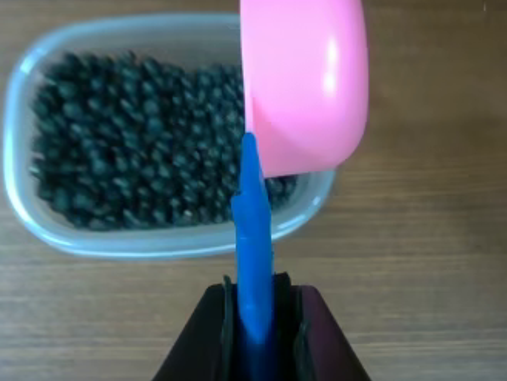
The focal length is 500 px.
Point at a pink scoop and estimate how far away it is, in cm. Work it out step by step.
Position in the image: (304, 40)
Edge pixels: (242, 61), (365, 55)
Apparent size = √((365 − 242)² + (61 − 55)²) = 123 px
Physical size ≈ 3.2 cm
Distance from the camera = focal length × physical size / apparent size = 500 × 3.2 / 123 = 13.0 cm
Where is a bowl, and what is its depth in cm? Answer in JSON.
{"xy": [190, 40], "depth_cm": 26.7}
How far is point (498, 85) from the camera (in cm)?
34.9
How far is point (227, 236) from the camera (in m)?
0.238
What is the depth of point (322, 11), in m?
0.129
